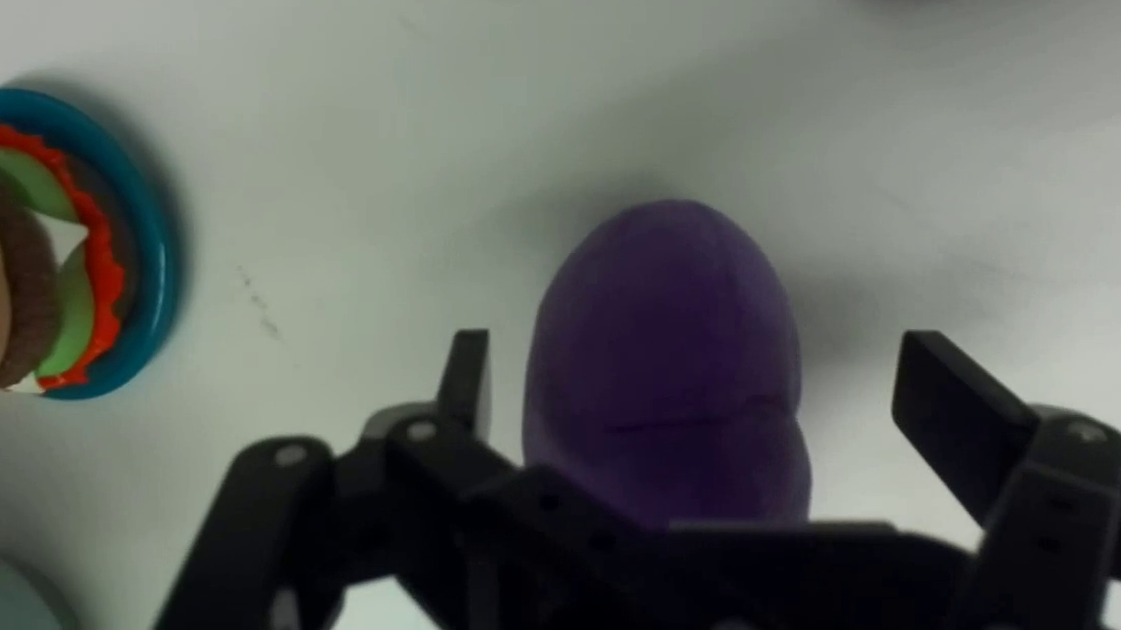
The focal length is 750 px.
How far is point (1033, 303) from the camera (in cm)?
17.8
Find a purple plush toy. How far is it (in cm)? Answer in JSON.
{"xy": [663, 390], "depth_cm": 13.9}
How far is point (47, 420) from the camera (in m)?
0.257
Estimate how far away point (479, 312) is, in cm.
21.2
